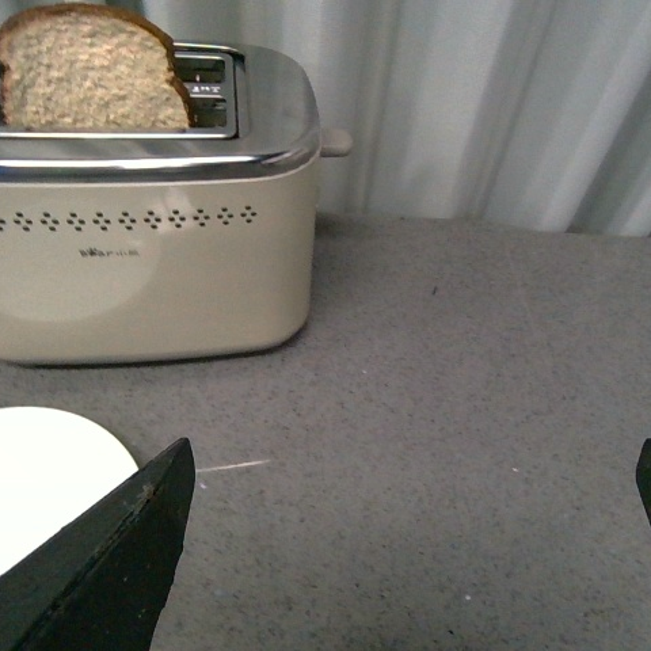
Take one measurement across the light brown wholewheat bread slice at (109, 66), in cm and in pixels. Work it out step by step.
Physical span ≈ 8.7 cm
Edges: (5, 69), (173, 65)
Apparent span = √((173 - 5)² + (69 - 65)²) = 168 px
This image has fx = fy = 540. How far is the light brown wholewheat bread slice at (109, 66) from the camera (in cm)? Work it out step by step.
Distance = focal length · physical span / apparent span = 540 · 8.7 / 168 = 28.0 cm
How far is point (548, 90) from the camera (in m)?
0.514
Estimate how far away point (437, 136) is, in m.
0.521
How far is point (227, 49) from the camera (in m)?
0.376
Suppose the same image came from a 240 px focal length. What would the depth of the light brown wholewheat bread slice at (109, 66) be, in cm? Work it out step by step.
Distance = focal length · physical span / apparent span = 240 · 8.7 / 168 = 12.4 cm
